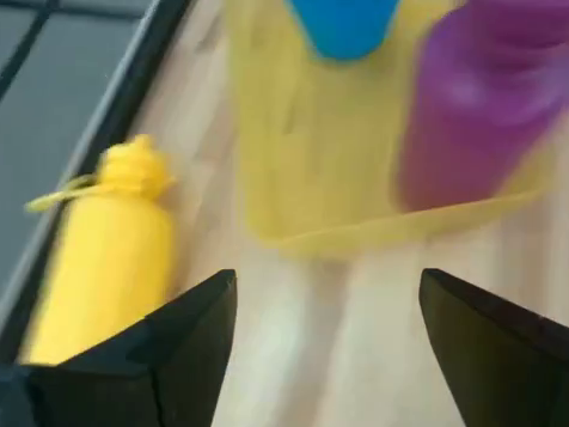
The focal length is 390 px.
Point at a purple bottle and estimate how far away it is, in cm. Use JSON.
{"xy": [497, 66], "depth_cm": 15.0}
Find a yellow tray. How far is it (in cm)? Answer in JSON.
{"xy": [323, 109], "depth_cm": 33.4}
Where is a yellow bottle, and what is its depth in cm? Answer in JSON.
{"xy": [110, 268], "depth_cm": 24.4}
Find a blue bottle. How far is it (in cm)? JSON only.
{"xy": [343, 23], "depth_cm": 29.6}
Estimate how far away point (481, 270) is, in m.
0.269
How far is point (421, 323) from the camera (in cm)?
26.2
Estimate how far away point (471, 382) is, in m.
0.082
